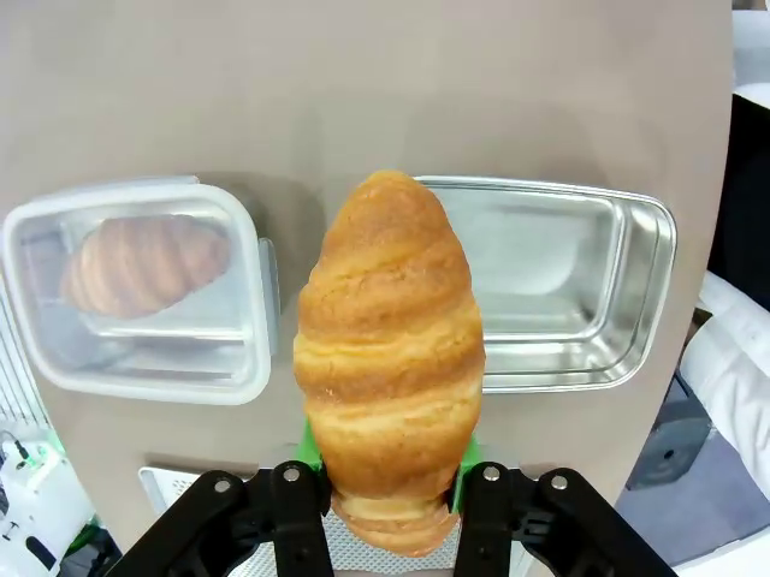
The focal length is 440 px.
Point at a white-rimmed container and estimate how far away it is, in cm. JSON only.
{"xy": [201, 349], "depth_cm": 28.5}
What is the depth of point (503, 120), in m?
0.246
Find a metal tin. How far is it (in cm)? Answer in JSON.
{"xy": [570, 261], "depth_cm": 27.9}
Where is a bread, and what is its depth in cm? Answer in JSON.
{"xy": [389, 343], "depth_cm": 10.3}
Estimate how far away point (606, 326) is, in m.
0.282
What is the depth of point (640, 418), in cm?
34.2
